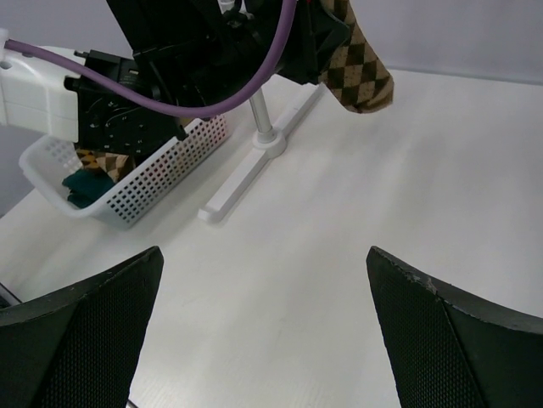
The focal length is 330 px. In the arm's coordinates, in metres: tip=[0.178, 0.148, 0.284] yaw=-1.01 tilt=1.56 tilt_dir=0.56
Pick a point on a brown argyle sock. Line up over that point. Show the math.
Brown argyle sock: pixel (357, 76)
Spot straight below the gripper: (322, 383)
Error right in the image ≈ 0.090 m
Error up in the image ≈ 0.299 m
Image right, in the arm's axes = (cos(yaw), sin(yaw)) = (cos(-1.01), sin(-1.01)) = (0.532, -0.847)
Image up, in the arm's axes = (-sin(yaw), cos(yaw)) = (0.847, 0.532)
Move = error right × image right + error up × image up = 0.090 × (0.532, -0.847) + 0.299 × (0.847, 0.532) = (0.301, 0.083) m
New position = tip + move = (0.178, 0.148) + (0.301, 0.083) = (0.479, 0.231) m
Distance to move = √(0.301² + 0.083²) = 0.312 m
Already lined up (within 0.02 m)? 0.312 ≥ 0.02, so no
